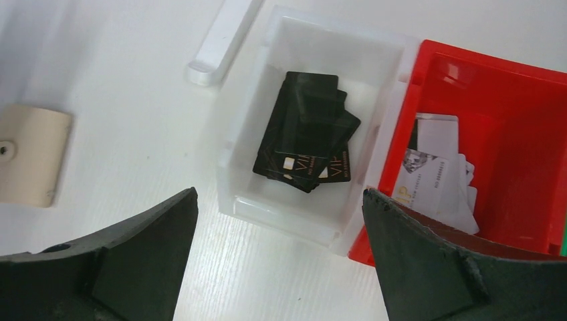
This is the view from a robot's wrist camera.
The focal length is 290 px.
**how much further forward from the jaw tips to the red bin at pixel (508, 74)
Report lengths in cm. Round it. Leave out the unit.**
10

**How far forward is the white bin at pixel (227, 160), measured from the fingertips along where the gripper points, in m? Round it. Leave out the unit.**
0.06

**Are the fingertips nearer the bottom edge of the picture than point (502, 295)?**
No.

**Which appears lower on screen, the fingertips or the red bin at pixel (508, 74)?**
The fingertips.

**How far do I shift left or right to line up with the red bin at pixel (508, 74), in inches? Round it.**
right: 7

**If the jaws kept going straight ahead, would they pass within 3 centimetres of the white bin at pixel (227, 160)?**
No.

